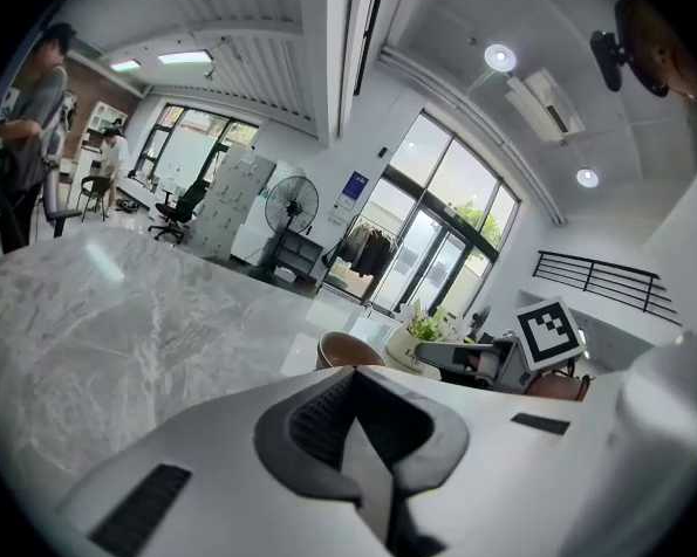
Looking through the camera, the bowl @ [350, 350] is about 0.30 m away.
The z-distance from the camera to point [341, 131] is 2.56 m.
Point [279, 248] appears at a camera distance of 2.88 m.
